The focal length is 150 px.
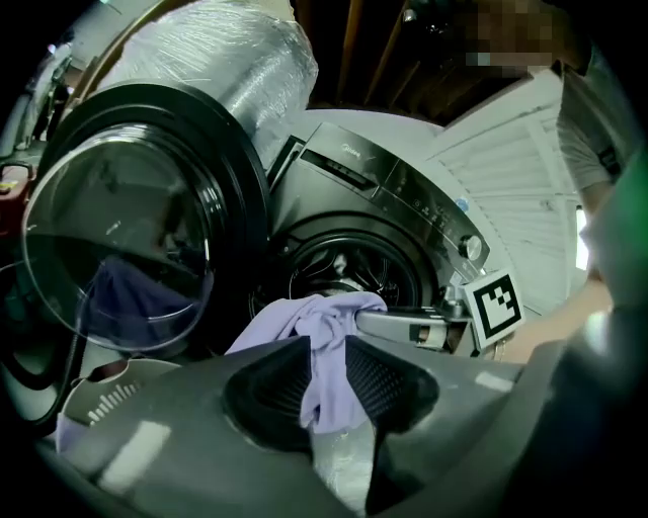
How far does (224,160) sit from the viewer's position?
0.552 feet

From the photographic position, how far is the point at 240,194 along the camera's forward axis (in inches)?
8.20

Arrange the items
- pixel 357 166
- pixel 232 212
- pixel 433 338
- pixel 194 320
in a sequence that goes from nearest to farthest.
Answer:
pixel 433 338
pixel 194 320
pixel 232 212
pixel 357 166

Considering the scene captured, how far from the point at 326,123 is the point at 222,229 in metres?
0.337

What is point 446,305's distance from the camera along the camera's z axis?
14.5 cm

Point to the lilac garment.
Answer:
(326, 357)

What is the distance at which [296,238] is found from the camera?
0.340m

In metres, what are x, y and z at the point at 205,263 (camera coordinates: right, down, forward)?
(-0.141, 0.003, 0.153)

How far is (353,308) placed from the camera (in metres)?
0.182

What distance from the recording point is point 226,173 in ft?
0.584

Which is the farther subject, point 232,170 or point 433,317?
point 232,170

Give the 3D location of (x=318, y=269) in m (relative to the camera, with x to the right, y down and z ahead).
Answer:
(-0.036, 0.047, 0.805)

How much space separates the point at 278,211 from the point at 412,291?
372 millimetres

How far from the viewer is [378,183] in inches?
11.69

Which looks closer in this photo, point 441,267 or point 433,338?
point 433,338

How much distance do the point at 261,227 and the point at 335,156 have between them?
222 mm

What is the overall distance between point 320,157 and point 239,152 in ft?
0.609

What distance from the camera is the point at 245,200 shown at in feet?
0.716
